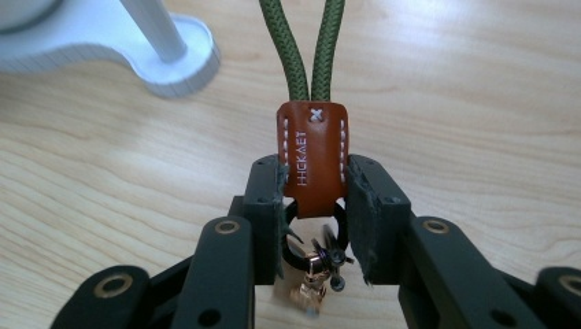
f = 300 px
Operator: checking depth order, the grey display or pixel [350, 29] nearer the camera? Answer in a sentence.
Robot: The camera can't see the grey display from here.
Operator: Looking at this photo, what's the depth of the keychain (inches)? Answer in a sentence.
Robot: The distance from the camera to the keychain comes out to 3.4 in.
